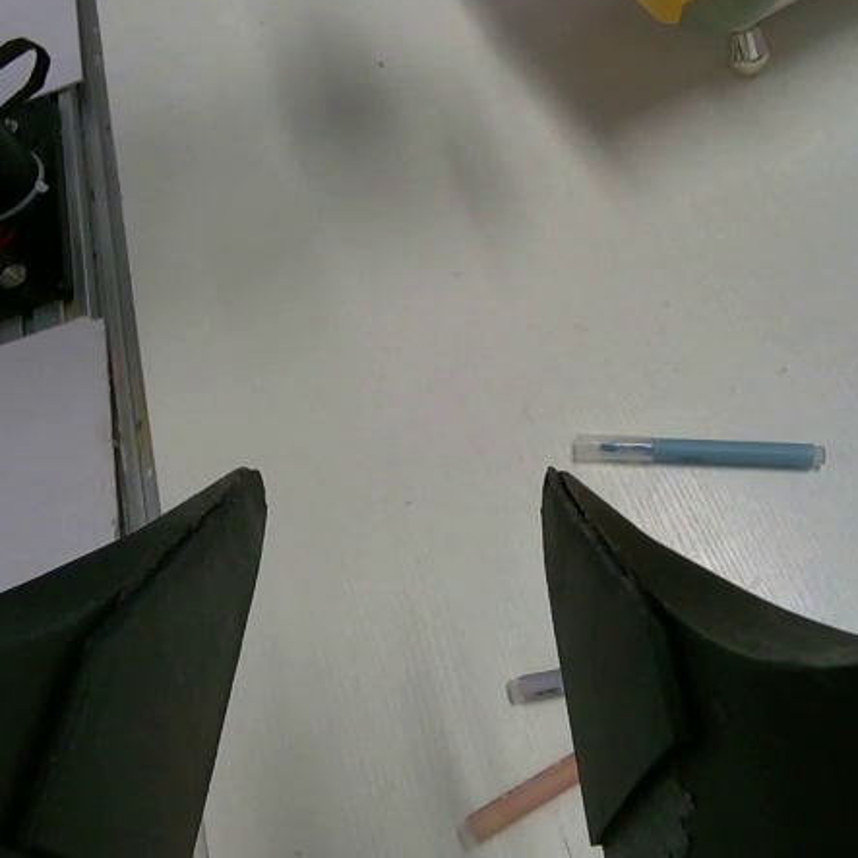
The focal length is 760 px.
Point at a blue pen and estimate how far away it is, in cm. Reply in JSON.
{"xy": [616, 450], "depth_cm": 38.4}
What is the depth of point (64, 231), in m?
0.53
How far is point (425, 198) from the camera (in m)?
0.49
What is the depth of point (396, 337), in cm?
44.5
